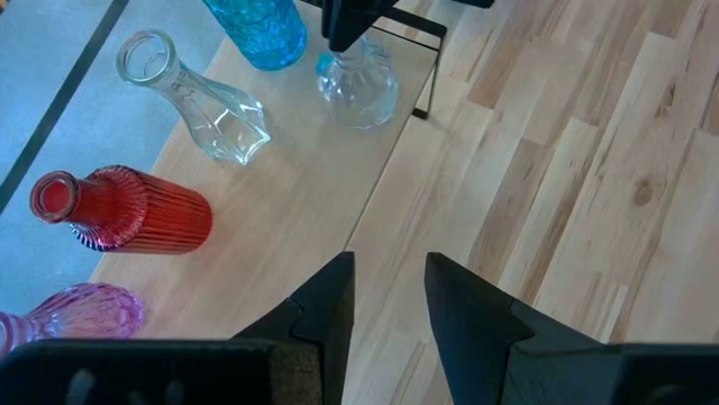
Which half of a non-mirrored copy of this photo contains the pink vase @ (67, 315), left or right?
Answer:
Left.
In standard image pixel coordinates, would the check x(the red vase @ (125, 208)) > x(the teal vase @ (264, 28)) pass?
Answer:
No.
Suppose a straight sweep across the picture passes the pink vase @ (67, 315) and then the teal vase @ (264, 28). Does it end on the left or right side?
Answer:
Right.
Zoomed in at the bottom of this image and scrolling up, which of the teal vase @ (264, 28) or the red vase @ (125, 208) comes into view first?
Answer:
The red vase.
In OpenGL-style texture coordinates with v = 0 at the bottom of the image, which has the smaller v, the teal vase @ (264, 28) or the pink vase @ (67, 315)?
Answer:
The pink vase.
